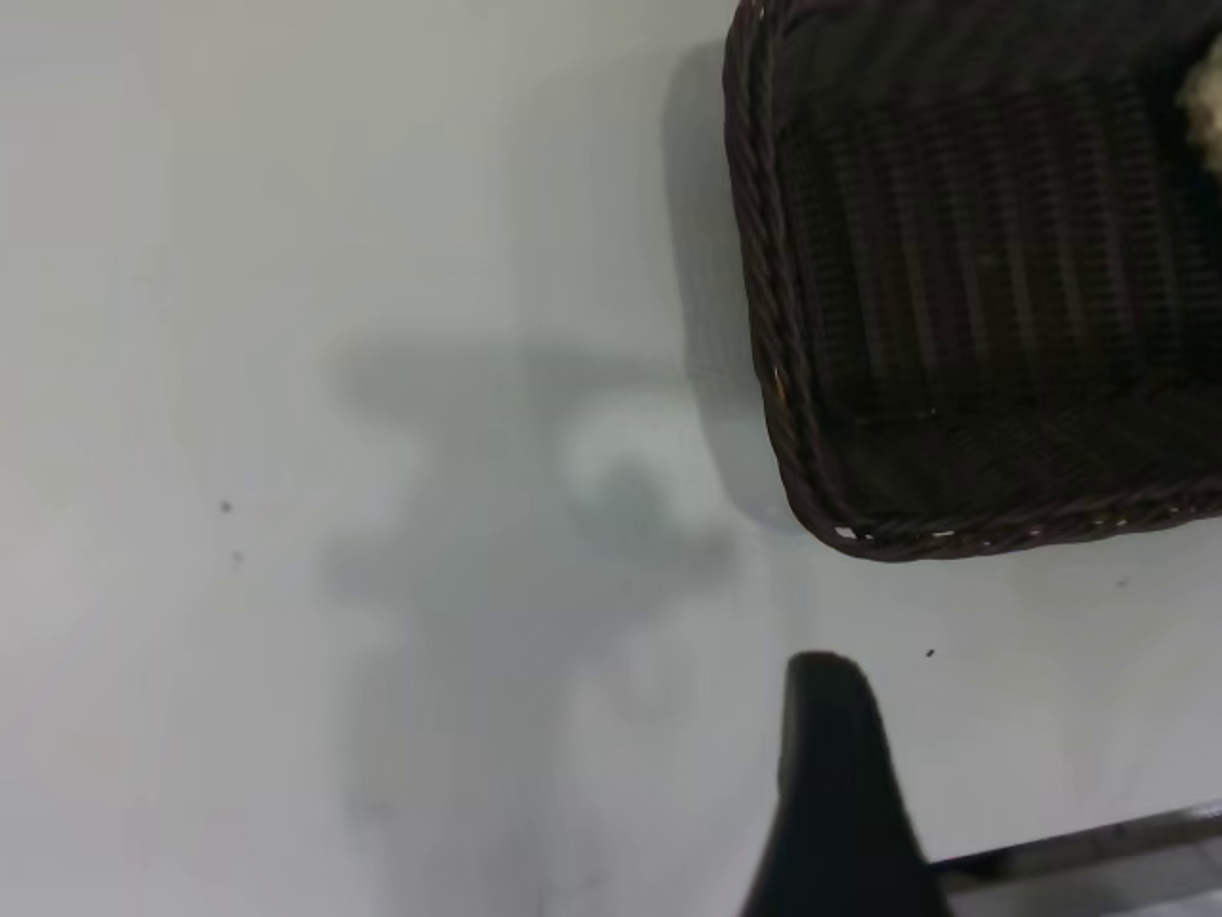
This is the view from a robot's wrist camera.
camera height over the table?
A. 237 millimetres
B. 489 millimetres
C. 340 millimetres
B

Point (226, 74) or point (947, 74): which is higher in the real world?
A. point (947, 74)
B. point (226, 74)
A

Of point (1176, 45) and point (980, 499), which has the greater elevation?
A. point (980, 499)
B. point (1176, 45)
A

